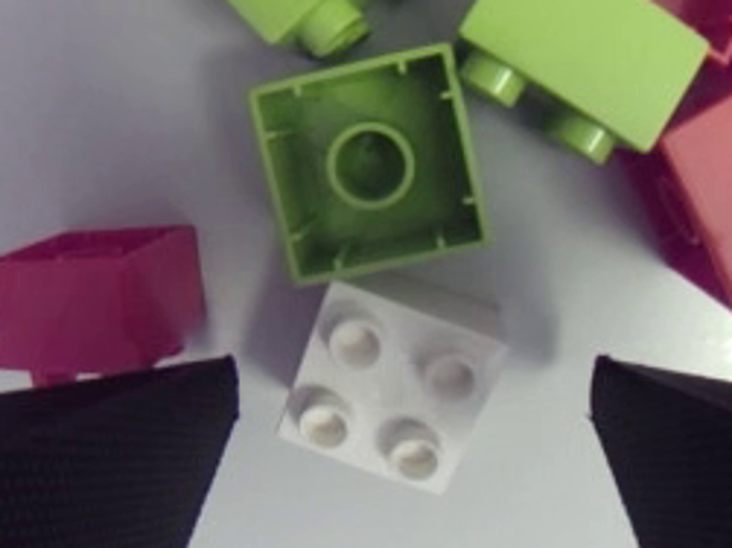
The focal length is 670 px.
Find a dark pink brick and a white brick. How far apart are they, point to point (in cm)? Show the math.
Dark pink brick: at (86, 295), depth ≈ 9.3 cm
White brick: at (389, 383), depth ≈ 10.8 cm
Gap across the image ≈ 4.9 cm
Depth gap = 10.8 - 9.3 = 1.5 cm
Straight-line distance = √(gap across the image² + depth gap²) = √(4.9² + 1.5²) = 5.1 cm
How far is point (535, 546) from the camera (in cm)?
13.2
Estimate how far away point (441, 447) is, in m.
0.11
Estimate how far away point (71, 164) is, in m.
0.12
